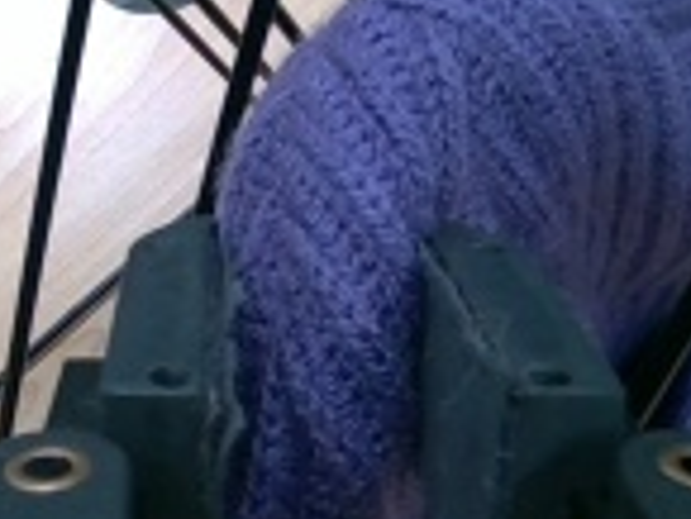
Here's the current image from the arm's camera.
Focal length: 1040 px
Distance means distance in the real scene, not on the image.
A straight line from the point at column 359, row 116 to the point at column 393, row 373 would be 0.025 metres long.
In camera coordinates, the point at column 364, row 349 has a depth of 0.094 metres.
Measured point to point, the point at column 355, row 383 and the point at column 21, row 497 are 0.036 metres apart.
